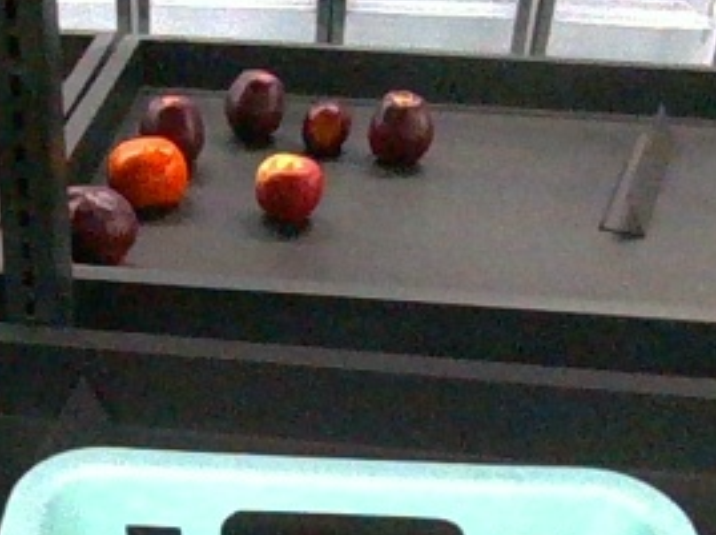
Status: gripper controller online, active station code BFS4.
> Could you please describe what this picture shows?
Several round fruits, mostly dark purple or red with one orange, sit on a dark shelf tray beside a dark post, with part of a light turquoise container in the foreground.
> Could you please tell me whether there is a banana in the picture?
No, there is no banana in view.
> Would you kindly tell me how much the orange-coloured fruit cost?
I'm afraid I can't tell its price from a photo.
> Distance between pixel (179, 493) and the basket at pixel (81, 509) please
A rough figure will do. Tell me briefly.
Just about 0.04 m.
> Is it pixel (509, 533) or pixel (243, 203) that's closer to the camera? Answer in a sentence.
It looks like pixel (509, 533) is nearer.
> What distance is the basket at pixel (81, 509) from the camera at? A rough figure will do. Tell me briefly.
Somewhere near 0.44 m.
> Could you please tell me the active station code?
It is BFS4.
